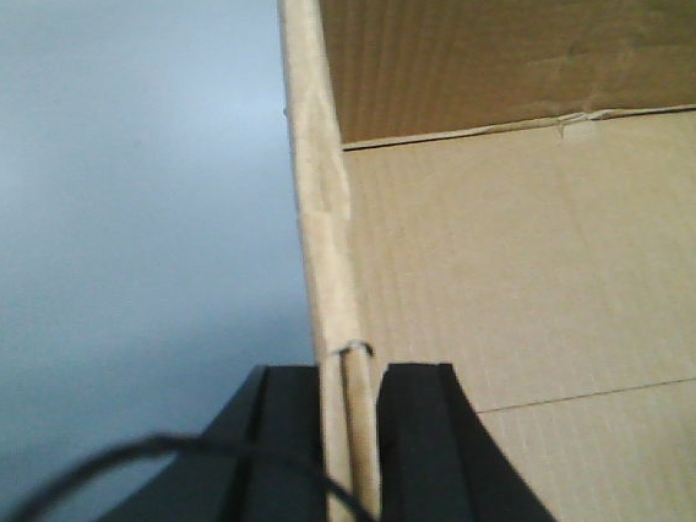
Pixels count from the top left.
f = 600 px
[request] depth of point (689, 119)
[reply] 13.8in or so.
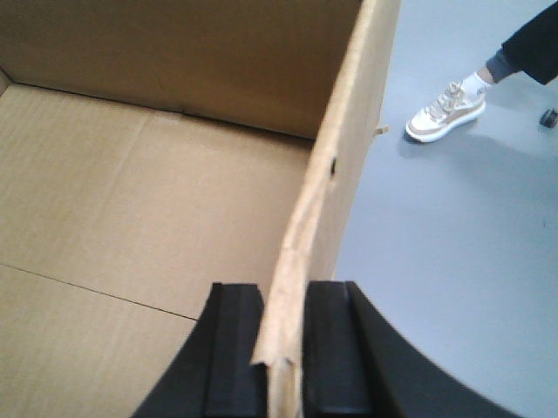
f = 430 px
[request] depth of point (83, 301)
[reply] 11.2in or so.
